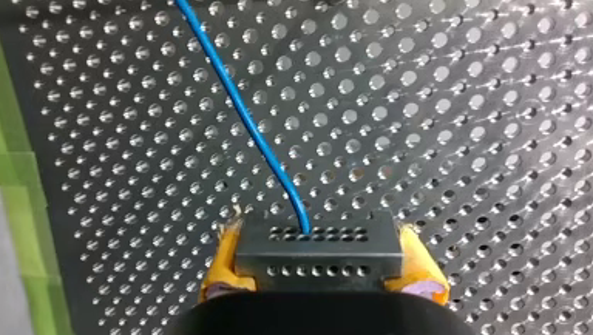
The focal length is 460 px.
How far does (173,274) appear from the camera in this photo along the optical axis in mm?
372

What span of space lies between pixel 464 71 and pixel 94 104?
0.861 ft

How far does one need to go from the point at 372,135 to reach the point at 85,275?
0.27m

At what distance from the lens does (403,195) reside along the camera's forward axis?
1.031ft

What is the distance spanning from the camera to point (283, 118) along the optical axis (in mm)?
320

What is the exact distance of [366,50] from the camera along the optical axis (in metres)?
0.30

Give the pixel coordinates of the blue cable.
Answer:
(240,113)

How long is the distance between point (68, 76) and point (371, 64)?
0.22 meters

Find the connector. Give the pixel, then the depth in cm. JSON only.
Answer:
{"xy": [317, 249], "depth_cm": 11.2}

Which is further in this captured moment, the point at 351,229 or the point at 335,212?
the point at 335,212

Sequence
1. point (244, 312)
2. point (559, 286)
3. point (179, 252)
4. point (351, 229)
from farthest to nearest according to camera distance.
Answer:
point (179, 252)
point (559, 286)
point (351, 229)
point (244, 312)

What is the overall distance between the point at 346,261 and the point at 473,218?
0.22 meters

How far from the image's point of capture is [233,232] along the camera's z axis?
128mm

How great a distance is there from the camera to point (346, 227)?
0.394ft

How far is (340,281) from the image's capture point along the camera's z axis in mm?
112

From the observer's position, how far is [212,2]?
31.2 centimetres

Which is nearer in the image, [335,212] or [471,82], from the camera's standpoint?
[471,82]

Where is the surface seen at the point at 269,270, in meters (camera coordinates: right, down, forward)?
(-0.007, 0.025, 0.113)

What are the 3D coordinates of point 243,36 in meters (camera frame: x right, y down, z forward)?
(-0.035, -0.087, 0.313)
